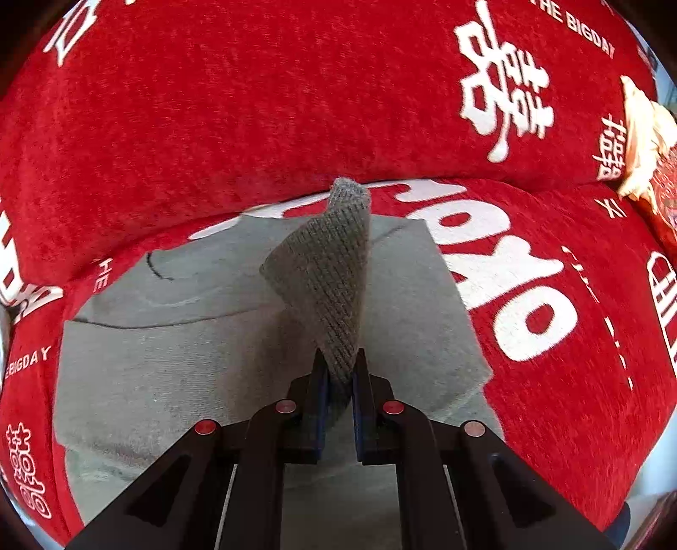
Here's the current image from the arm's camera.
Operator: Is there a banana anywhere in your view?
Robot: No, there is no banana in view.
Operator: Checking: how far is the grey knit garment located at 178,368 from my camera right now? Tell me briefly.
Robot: Somewhere near 17.1 cm.
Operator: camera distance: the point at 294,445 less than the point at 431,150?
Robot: Yep
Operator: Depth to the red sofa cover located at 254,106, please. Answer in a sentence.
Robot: It's 16.2 cm away.
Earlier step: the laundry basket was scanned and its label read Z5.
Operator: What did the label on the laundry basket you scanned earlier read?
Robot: The laundry basket's label read Z5.
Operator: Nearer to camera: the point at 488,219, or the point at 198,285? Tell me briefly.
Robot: Should be the point at 198,285.
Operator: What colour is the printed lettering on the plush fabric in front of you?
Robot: White
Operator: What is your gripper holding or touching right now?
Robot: The gripper is pinching a raised fold of the grey fabric.
